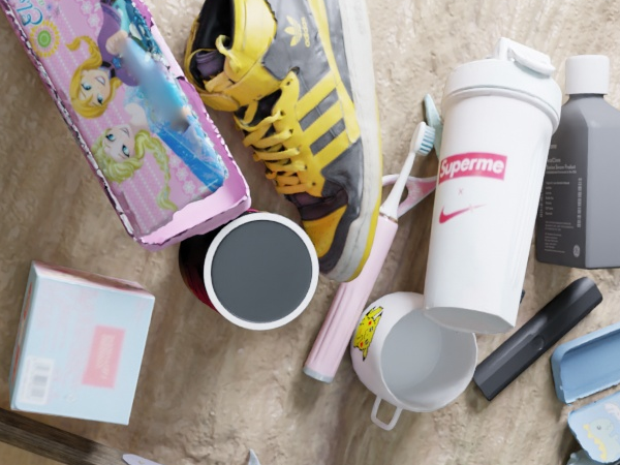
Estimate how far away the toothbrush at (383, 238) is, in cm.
76.2
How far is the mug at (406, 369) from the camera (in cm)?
78.5
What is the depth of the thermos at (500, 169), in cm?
73.4
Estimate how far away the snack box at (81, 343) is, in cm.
66.6
